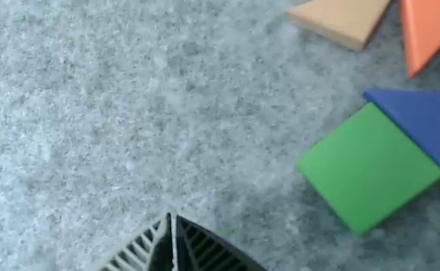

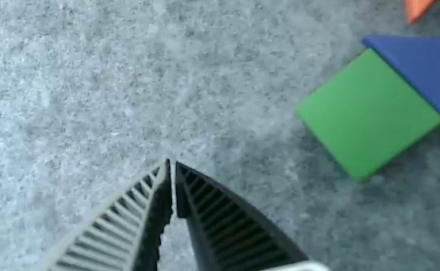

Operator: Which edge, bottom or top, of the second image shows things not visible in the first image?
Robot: bottom
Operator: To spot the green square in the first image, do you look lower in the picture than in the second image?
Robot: yes
